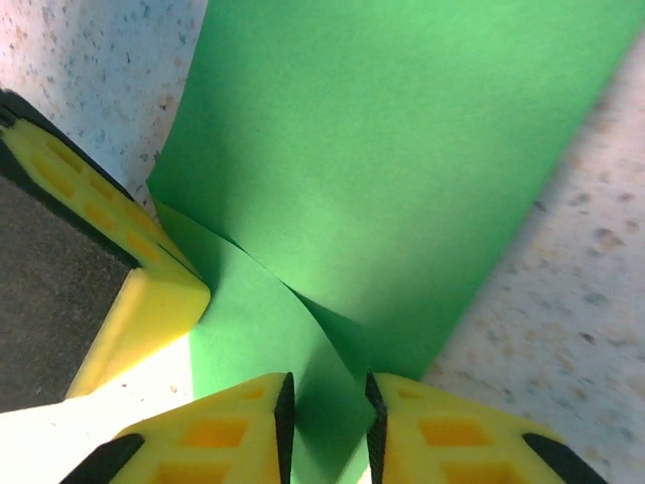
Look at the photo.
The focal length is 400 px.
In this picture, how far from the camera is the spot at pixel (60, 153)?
9.4 cm.
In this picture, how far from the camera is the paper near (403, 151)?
9.2 cm.
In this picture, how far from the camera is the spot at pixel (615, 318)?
7.8 cm.
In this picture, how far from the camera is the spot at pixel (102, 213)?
8.6 cm.
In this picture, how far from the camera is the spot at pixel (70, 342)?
7.9 cm.
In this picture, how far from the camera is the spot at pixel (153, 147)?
12.4 cm.
